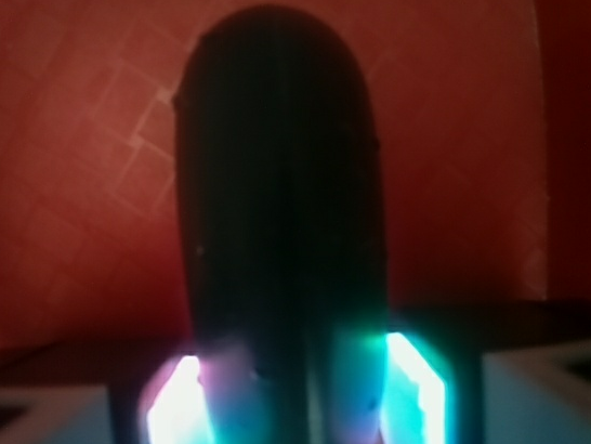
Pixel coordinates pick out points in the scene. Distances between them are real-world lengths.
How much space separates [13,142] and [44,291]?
31 mm

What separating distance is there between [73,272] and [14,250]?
0.042 ft

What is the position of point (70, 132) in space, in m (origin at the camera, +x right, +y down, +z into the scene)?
(-0.043, -0.017, 0.066)

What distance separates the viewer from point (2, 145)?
0.065 m

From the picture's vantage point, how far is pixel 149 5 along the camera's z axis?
6.3cm

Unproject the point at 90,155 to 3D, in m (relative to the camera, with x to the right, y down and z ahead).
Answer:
(-0.040, -0.013, 0.068)

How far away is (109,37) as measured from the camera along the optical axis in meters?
0.064

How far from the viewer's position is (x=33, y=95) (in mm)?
64

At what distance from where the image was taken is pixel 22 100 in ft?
0.211

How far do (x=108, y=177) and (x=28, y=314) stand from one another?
0.035m

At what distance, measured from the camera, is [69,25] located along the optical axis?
2.46 inches

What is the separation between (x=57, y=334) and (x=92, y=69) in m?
0.055

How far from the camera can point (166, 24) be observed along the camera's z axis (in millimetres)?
64

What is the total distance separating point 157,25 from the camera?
6.4 centimetres

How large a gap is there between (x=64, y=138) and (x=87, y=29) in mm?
20

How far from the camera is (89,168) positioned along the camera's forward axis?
6.8 cm

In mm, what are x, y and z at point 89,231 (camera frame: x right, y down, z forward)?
(-42, 2, 70)
